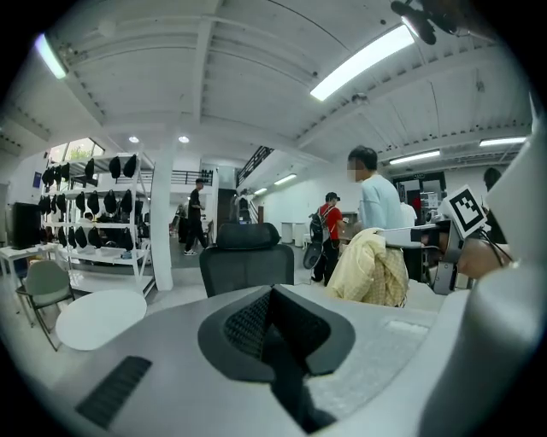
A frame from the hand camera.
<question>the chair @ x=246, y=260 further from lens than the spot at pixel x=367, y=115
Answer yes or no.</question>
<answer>no</answer>
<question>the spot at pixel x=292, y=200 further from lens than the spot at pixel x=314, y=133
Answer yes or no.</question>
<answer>yes</answer>
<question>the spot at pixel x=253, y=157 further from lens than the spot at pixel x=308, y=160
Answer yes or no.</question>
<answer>yes</answer>
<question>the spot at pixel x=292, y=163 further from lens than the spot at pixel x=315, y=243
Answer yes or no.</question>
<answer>yes</answer>
